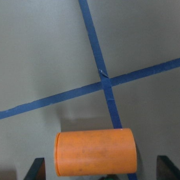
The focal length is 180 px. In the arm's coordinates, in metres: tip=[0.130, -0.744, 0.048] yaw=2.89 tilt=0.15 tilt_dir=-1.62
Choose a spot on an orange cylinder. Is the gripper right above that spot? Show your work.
Orange cylinder: at (95, 152)
Going straight down, the gripper lands at: (98, 154)
Gap right in the image ~ -0.003 m
Gap up in the image ~ 0.002 m
Image right, in the arm's axes = (cos(yaw), sin(yaw)) = (cos(2.89), sin(2.89)) = (-0.969, 0.249)
Image up, in the arm's axes = (-sin(yaw), cos(yaw)) = (-0.249, -0.969)
Move = gap right * image right + gap up * image up = -0.003 * (-0.969, 0.249) + 0.002 * (-0.249, -0.969) = (0.002, -0.003) m
Goal = tip + move = (0.130, -0.744) + (0.002, -0.003) = (0.132, -0.747) m
Length of the move = sqrt(0.002**2 + (-0.003)**2) = 0.004 m
Lined up (within 0.02 m)? 0.004 < 0.02, so yes
